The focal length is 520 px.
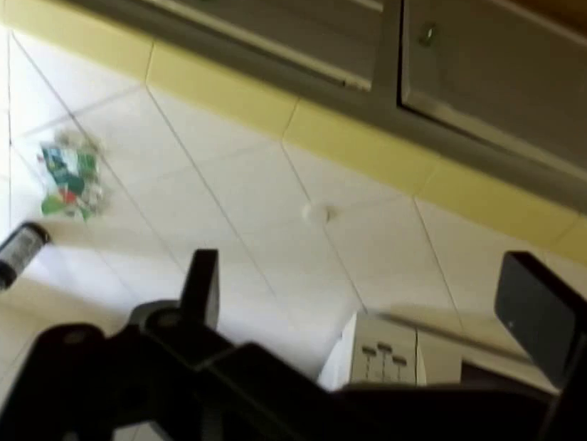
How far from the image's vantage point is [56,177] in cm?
64.5

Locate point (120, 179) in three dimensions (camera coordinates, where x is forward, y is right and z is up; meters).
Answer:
(0.627, -0.213, 0.051)

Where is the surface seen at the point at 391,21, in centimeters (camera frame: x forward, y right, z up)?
(83.6, 15.4, 31.6)

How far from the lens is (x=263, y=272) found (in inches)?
26.76

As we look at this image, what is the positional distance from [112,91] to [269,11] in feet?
0.779

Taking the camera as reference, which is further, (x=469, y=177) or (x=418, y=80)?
(x=418, y=80)

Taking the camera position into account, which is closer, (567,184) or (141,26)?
(141,26)

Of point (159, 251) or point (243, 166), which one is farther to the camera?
point (159, 251)

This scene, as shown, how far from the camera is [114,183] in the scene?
0.634 meters

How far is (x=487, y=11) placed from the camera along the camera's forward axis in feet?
3.488

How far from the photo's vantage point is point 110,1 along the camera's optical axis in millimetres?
548

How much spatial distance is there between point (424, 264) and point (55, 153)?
464 millimetres

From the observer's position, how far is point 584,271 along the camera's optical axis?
23.51 inches

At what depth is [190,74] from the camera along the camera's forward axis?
0.520m

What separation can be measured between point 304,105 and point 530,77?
1.559 feet

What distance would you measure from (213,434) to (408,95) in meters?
0.567

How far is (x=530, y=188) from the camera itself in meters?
0.553

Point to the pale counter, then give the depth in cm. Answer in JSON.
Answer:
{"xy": [240, 191], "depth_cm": 60.1}
